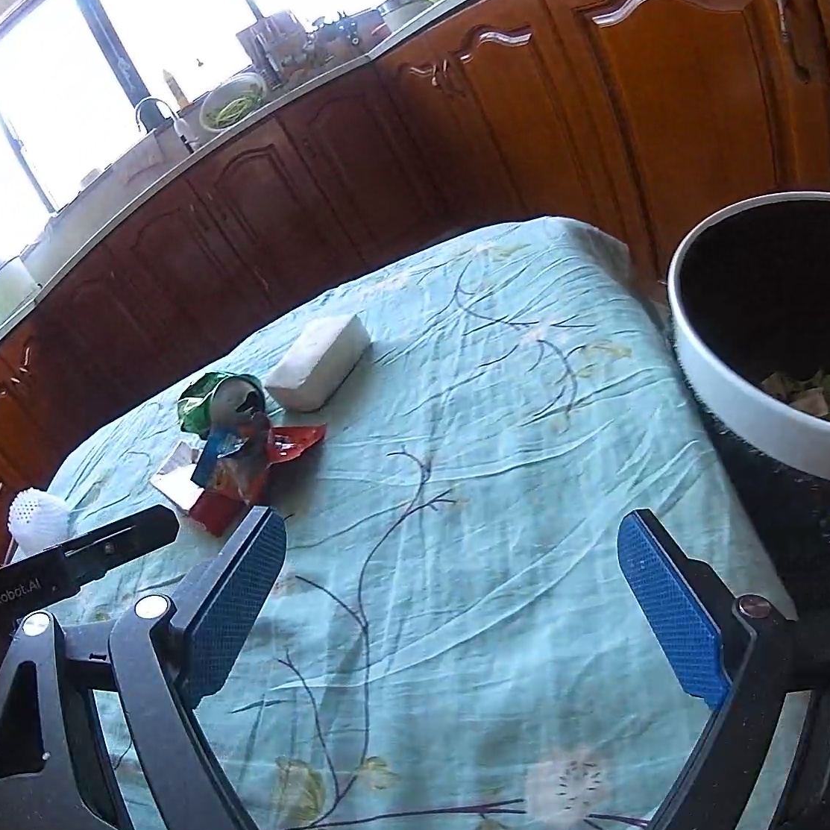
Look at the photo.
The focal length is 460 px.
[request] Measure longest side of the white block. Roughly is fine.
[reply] 85 mm
